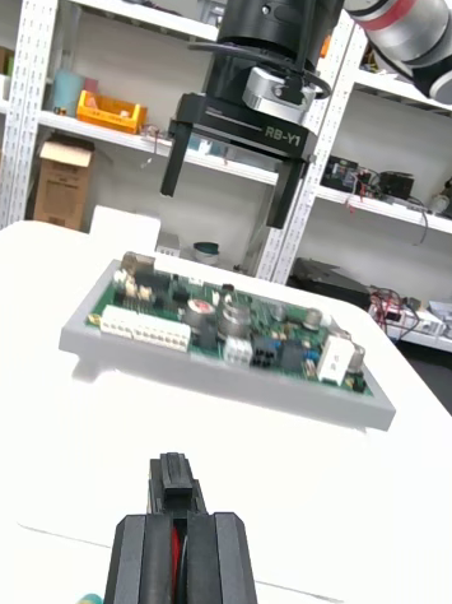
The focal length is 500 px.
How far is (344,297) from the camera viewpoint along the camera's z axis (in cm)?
284.9

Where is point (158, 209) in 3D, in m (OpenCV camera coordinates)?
(-0.387, -0.529, 2.843)

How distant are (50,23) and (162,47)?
2.049ft

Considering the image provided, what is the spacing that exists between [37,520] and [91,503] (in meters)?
0.042

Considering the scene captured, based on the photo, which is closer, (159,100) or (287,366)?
(287,366)

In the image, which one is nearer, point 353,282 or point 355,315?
point 355,315

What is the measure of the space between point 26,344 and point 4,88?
91.51 inches

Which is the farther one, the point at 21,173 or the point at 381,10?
the point at 21,173

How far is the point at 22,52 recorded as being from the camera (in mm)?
2270

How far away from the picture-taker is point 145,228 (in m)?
2.702

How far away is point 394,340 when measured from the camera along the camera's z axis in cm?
304.7

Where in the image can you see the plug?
[175, 484]

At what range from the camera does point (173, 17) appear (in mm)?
2296

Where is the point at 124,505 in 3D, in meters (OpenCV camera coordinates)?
(-0.077, 0.154, 0.371)

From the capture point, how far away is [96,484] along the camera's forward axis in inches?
15.03

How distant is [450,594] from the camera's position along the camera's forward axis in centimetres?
39.1

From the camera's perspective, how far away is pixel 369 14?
489 mm

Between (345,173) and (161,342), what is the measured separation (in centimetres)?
253.8

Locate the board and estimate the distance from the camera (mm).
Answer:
(234, 330), 318 mm
